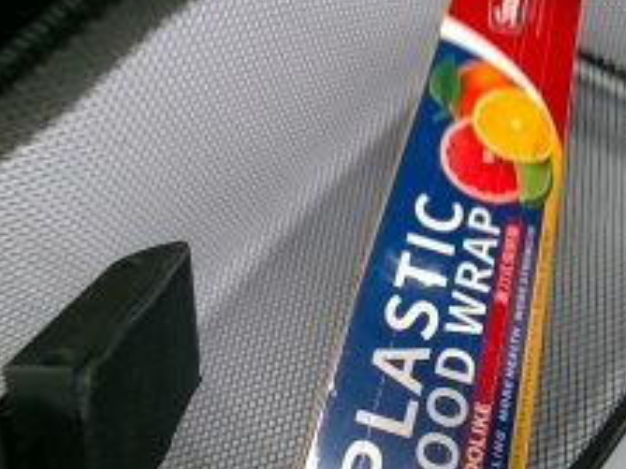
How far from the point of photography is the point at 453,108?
0.202 metres

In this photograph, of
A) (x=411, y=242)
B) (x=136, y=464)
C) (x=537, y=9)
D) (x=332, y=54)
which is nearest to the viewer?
(x=136, y=464)

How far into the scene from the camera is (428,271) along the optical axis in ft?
0.556

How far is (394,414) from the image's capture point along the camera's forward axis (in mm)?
148

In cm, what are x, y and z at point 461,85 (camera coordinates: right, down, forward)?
(5.2, -5.2, 20.8)

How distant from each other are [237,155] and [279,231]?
46 mm

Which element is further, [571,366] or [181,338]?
[571,366]

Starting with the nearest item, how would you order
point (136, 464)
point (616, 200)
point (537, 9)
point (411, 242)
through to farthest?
point (136, 464) → point (411, 242) → point (537, 9) → point (616, 200)

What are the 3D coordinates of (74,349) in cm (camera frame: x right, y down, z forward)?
(-2.6, 1.3, 6.9)

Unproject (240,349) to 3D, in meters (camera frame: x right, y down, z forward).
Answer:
(-0.033, 0.053, 0.285)

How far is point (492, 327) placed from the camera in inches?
6.34

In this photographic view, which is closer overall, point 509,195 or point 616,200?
point 509,195

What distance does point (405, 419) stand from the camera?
148mm

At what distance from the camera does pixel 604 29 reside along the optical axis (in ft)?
0.887

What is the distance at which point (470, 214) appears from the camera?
180 millimetres

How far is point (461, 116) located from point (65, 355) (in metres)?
0.161

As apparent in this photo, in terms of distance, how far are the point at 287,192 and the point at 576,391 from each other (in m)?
0.166

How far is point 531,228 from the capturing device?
178 millimetres

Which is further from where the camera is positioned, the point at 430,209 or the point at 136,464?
the point at 430,209

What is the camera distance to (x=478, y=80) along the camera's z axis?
0.210 m

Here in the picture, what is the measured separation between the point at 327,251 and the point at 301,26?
0.357ft

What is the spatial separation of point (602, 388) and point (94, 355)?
0.223 metres

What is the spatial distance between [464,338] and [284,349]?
0.441 feet
